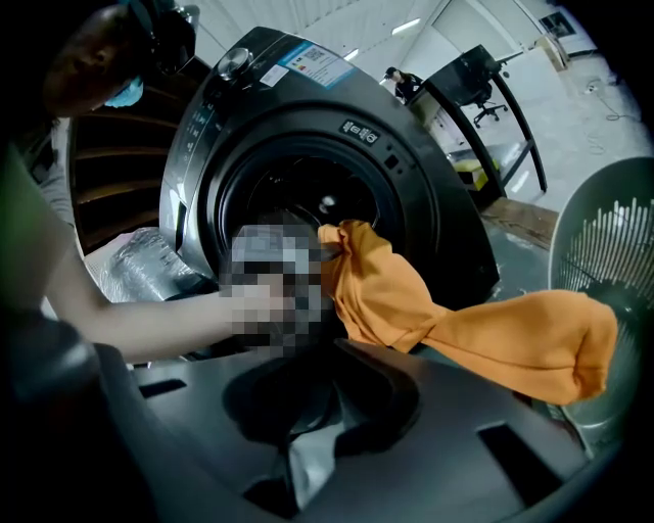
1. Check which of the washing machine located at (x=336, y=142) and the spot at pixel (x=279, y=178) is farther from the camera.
spot at pixel (x=279, y=178)
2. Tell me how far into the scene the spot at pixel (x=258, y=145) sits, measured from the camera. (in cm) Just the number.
20.1
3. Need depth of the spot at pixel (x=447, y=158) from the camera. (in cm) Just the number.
18.7
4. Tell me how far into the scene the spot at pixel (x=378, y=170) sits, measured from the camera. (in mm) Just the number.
212
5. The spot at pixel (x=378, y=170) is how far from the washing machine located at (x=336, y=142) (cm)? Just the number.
7.6
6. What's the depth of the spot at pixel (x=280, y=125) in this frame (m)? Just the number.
0.182
